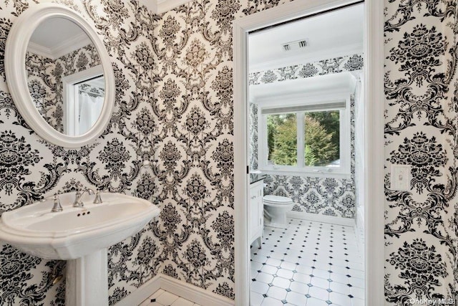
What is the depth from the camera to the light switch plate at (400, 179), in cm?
110.6
